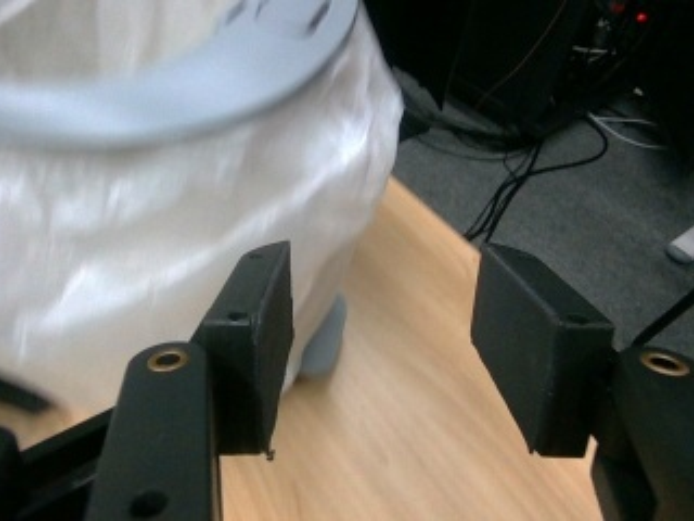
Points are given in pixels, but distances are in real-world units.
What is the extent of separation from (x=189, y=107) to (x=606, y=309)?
125.9 cm

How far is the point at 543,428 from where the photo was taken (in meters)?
0.078

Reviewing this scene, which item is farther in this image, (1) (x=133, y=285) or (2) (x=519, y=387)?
(1) (x=133, y=285)

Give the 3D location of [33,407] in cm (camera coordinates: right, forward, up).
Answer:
(-21.3, 31.4, -10.0)

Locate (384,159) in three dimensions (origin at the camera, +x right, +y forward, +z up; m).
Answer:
(0.016, 0.207, 0.044)

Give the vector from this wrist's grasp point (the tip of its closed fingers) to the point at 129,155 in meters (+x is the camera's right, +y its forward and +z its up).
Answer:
(-0.069, 0.022, 0.037)

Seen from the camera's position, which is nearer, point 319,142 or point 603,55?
point 319,142

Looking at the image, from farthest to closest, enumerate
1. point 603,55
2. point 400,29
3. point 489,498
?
point 603,55, point 400,29, point 489,498

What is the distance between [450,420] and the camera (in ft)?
1.103

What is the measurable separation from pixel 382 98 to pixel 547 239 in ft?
4.031

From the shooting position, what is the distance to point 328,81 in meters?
0.167

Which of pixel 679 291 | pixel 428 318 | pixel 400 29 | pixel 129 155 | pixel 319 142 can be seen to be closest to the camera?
pixel 129 155

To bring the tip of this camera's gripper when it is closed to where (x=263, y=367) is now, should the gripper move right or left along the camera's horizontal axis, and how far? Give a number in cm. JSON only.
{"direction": "left", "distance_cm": 2.0}

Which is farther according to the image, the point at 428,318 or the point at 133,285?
the point at 428,318

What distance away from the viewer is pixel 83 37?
0.269m

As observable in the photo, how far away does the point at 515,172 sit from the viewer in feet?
4.918

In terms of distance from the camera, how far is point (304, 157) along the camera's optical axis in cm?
16.4

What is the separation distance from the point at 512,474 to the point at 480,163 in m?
1.317

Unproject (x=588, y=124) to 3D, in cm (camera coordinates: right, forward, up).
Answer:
(87.4, 171.3, 49.1)

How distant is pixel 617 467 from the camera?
67 mm

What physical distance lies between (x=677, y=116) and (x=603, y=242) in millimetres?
498

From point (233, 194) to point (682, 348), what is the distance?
1.283 m

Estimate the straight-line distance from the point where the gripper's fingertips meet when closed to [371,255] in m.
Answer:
0.319

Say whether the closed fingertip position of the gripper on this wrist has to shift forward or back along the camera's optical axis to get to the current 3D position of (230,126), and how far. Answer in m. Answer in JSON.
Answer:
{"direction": "forward", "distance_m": 0.025}

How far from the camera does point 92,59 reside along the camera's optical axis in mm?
283

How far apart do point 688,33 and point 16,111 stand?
185.1 centimetres

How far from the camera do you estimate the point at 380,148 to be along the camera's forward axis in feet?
0.673
